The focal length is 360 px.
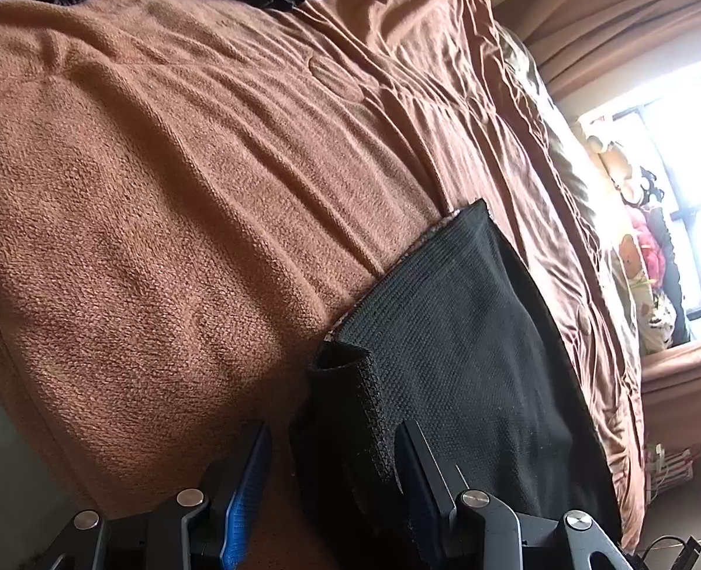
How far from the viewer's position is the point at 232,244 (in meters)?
0.129

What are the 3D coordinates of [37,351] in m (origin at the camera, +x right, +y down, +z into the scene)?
(-0.088, 0.015, 0.071)

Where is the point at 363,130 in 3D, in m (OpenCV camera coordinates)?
(0.010, -0.110, 0.240)

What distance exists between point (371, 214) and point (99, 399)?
0.562 feet

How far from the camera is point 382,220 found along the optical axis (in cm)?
21.5

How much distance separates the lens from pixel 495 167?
467 millimetres

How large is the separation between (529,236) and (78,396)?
1.767ft

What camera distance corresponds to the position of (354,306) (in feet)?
0.535

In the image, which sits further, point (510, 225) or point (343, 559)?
point (510, 225)

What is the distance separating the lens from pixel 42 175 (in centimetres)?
8.5

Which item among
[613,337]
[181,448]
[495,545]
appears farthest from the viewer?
[613,337]

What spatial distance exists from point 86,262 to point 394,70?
366mm

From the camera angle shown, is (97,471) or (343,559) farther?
(343,559)

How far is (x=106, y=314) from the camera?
3.49 inches

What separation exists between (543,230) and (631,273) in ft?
4.294

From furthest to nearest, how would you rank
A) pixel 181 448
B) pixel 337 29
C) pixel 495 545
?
pixel 337 29, pixel 181 448, pixel 495 545

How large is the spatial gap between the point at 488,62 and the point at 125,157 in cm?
75.4

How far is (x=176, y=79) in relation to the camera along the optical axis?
14.2 centimetres

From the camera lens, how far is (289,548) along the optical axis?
9.9 cm

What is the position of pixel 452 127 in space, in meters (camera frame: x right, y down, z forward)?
(0.131, -0.205, 0.419)

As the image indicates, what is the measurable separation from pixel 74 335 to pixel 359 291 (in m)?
0.125

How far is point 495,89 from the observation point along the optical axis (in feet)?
1.992

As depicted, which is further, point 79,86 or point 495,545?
point 79,86
